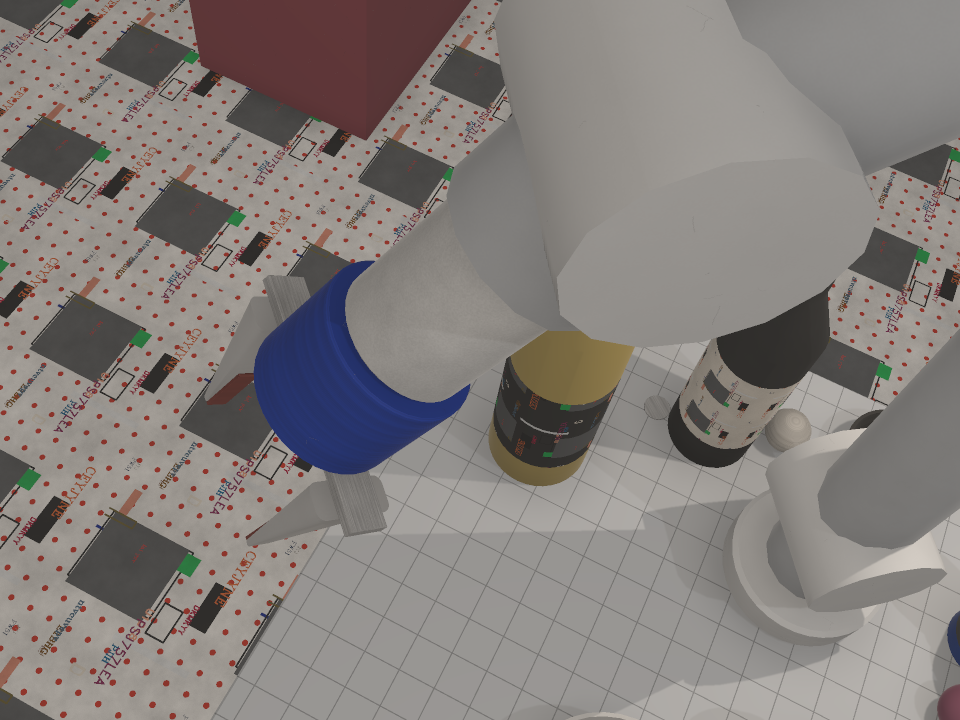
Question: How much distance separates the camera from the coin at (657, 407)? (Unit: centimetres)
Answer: 94.5 cm

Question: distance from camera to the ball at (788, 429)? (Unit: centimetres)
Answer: 90.6 cm

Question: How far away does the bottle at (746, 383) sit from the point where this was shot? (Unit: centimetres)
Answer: 79.4 cm

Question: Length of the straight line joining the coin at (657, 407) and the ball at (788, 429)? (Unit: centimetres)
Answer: 11.6 cm

